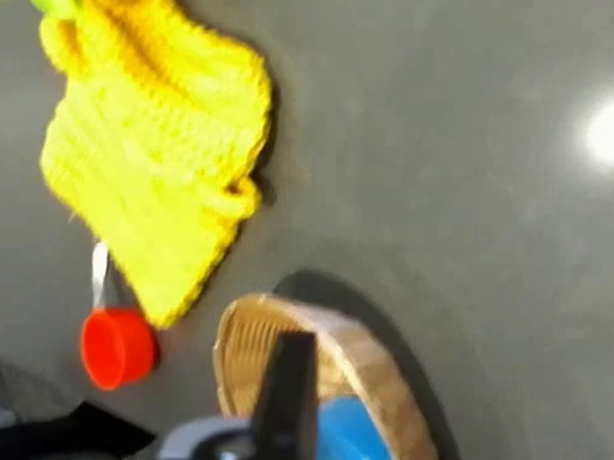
Question: in the picture how much farther away the spot at pixel (x=52, y=348) is than the spot at pixel (x=345, y=327)
Use a full sentence.
Answer: The additional distance from the camera to the spot at pixel (x=52, y=348), beyond the spot at pixel (x=345, y=327), is 37.6 cm.

Question: Which one is more in the foreground, the spot at pixel (x=571, y=124) or the spot at pixel (x=506, y=443)? Use a full sentence.
Answer: Between the spot at pixel (x=506, y=443) and the spot at pixel (x=571, y=124), the nearer to the camera turns out to be the spot at pixel (x=571, y=124).

Question: how far away is the spot at pixel (x=345, y=327) from the spot at pixel (x=571, y=124)
Use a full sentence.
Answer: distance from the spot at pixel (x=571, y=124) to the spot at pixel (x=345, y=327) is roughly 19.6 cm

Question: Distance from the spot at pixel (x=466, y=161) to the spot at pixel (x=52, y=348)? Use a full sentence.
Answer: The 3D distance between the spot at pixel (x=52, y=348) and the spot at pixel (x=466, y=161) comes to 58.3 cm.

